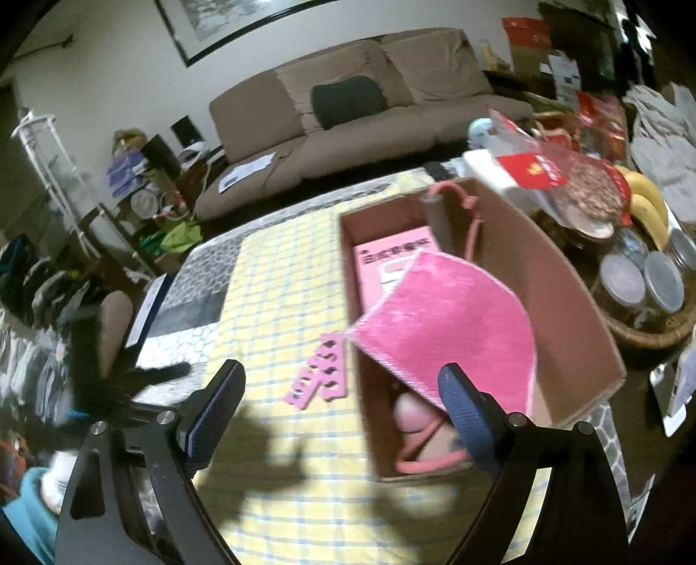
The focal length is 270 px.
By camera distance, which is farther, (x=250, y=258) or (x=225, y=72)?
(x=225, y=72)

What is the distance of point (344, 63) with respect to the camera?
111.4 cm

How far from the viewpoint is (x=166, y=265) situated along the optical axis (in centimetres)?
156.2

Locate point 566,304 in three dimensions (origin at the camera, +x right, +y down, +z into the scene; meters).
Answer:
(0.197, 0.014, 0.173)

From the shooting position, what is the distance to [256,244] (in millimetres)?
648

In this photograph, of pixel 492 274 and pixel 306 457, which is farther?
pixel 492 274

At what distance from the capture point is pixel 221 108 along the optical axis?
1.35m

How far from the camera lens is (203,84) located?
126.1 centimetres

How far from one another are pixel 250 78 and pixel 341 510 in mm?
1937

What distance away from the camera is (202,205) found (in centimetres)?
119.4

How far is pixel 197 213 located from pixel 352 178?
0.81 m

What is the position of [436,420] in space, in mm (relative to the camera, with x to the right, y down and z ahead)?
(105, 146, 258)

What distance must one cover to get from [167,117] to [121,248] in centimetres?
102.1

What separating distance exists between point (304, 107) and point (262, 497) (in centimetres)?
163.6

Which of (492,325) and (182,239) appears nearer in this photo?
(492,325)

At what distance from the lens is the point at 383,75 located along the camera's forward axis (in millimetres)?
1173

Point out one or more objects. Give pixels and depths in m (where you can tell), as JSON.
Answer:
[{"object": "pink carton", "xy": [387, 261], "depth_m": 0.304}, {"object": "pink cloth", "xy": [453, 330], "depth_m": 0.214}, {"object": "snack bag", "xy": [561, 178]}, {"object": "cardboard box", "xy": [579, 304]}]

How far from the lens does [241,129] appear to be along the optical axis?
4.646ft
